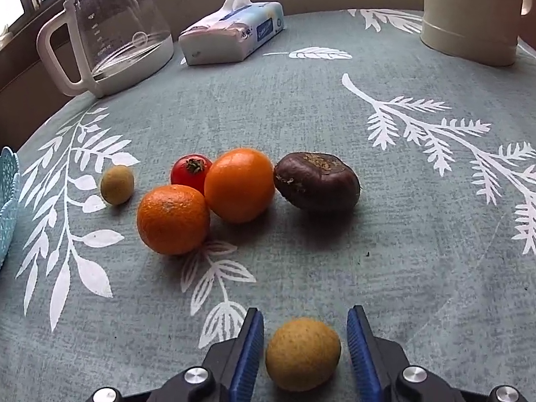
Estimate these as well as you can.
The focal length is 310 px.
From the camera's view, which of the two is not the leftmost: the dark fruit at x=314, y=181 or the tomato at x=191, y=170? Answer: The dark fruit
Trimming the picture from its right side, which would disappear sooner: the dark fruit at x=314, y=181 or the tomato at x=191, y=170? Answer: The dark fruit
